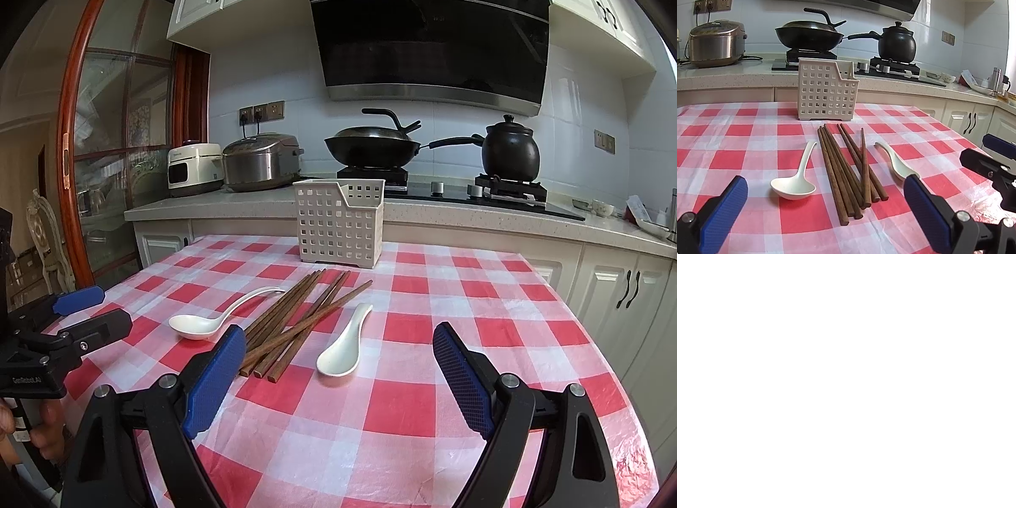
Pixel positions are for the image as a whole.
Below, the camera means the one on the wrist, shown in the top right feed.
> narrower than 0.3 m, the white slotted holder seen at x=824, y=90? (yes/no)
Yes.
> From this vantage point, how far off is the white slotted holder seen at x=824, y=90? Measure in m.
Approximately 0.446 m.
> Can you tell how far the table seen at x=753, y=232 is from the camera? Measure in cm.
Approximately 16.8 cm.
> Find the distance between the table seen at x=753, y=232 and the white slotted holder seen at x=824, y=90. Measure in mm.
Approximately 350 mm.
